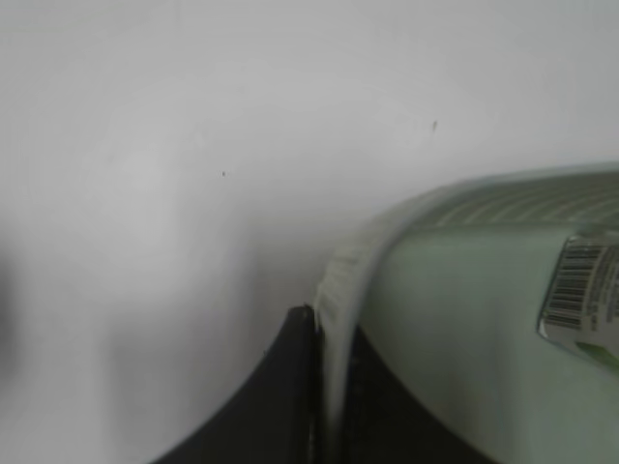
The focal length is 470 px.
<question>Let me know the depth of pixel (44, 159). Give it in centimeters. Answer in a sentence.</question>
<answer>The image puts pixel (44, 159) at a depth of 18.0 centimeters.</answer>
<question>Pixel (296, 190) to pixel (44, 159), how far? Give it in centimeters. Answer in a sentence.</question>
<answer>The estimated distance from pixel (44, 159) to pixel (296, 190) is 9.6 centimeters.</answer>
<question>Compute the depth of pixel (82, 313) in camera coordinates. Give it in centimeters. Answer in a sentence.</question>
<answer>The scene depth at pixel (82, 313) is 18.0 centimeters.</answer>
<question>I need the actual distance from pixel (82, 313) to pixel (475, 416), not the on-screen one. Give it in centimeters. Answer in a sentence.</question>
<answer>The straight-line distance between pixel (82, 313) and pixel (475, 416) is 15.1 centimeters.</answer>
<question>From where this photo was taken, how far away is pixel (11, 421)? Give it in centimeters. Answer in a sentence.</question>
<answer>Along the camera's viewing axis, pixel (11, 421) is 17.6 centimeters out.</answer>
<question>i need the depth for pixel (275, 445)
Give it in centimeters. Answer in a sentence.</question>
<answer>The distance from the camera to pixel (275, 445) is 6.5 centimeters.</answer>
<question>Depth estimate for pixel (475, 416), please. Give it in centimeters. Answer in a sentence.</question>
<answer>Measured from the camera, pixel (475, 416) is 17.6 centimeters away.</answer>
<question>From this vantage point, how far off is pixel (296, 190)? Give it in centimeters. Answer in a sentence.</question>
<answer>The estimated depth of pixel (296, 190) from the camera is 19.0 centimeters.</answer>
